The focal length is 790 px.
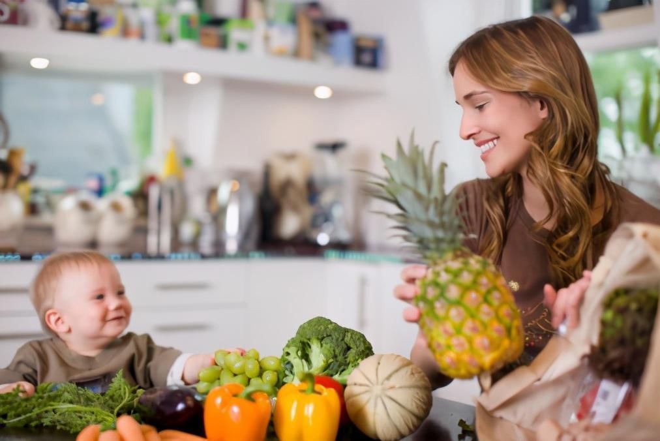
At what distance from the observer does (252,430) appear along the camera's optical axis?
111cm

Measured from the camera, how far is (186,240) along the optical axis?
158 inches

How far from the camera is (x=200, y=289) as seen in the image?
11.6 feet

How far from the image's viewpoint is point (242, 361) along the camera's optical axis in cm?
131

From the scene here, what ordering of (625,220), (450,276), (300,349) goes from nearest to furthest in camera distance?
(450,276), (300,349), (625,220)

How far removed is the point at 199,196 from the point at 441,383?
288cm

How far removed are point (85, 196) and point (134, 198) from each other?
0.78 feet

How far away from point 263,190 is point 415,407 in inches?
124

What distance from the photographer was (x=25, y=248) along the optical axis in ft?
11.7

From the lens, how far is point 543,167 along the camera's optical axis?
1494 mm

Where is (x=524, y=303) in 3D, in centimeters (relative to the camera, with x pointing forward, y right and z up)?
(160, 39, -17)

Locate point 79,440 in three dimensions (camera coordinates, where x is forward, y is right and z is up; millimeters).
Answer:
(1079, -342, -301)

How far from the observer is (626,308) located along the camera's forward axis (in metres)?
0.95

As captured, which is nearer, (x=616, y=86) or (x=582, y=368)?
(x=582, y=368)

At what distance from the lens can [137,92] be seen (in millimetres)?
4242

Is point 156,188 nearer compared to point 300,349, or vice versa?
point 300,349

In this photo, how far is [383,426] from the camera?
1146mm

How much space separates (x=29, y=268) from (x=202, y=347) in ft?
2.65

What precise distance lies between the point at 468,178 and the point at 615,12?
3.04 ft

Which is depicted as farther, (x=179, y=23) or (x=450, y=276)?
(x=179, y=23)

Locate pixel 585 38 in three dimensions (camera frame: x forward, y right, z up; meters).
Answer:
(3.26, 1.05, 0.75)

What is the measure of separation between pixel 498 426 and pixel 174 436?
0.46 meters

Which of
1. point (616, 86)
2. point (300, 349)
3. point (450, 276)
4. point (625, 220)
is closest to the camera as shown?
point (450, 276)
